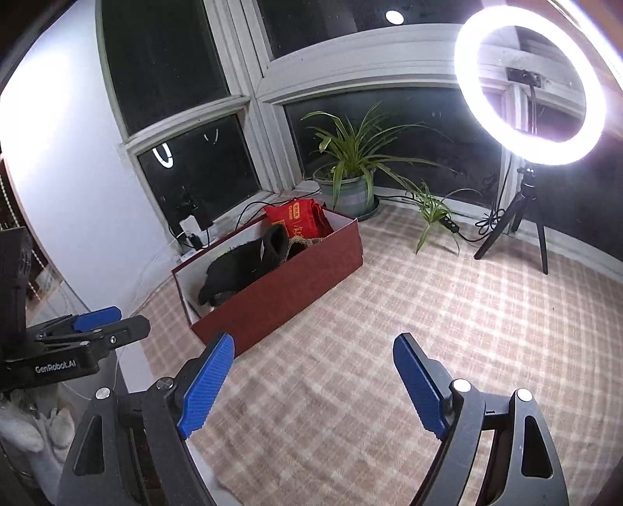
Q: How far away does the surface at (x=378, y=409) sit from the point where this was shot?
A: 24.8 cm
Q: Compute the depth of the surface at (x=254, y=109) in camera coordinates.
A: 62.2 cm
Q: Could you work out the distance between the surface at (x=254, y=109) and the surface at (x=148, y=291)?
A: 63.0 cm
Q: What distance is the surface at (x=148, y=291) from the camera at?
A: 54.0 cm
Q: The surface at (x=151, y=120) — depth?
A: 44.2 cm
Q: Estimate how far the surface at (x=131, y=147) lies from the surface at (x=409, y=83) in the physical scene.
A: 65.5 cm
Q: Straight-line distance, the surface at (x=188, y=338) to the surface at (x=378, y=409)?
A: 35.3 cm
